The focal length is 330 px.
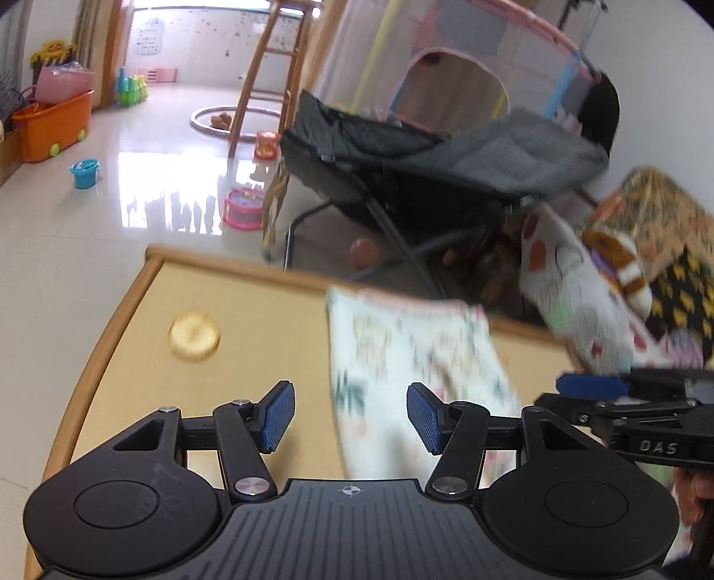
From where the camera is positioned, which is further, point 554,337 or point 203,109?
point 203,109

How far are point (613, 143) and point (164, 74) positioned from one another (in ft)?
13.710

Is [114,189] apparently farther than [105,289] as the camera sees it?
Yes

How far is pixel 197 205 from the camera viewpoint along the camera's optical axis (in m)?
1.154

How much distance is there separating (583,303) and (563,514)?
979 mm

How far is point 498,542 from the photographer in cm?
4.3

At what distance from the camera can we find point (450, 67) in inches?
39.43

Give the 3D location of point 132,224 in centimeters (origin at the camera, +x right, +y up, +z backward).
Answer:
(-78.4, 30.5, -97.6)

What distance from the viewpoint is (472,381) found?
269mm

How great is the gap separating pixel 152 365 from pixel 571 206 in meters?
2.000

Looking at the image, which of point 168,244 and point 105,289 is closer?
point 105,289

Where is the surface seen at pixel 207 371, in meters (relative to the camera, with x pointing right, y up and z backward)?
(-0.102, -0.043, -0.216)

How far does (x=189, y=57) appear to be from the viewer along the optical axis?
8.674ft

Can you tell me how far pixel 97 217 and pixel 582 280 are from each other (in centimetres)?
165.4

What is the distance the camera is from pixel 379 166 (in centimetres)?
59.4

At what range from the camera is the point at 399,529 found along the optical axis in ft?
0.157

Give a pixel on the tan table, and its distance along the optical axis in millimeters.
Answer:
(134, 366), 196 millimeters

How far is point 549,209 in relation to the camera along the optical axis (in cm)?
103.4
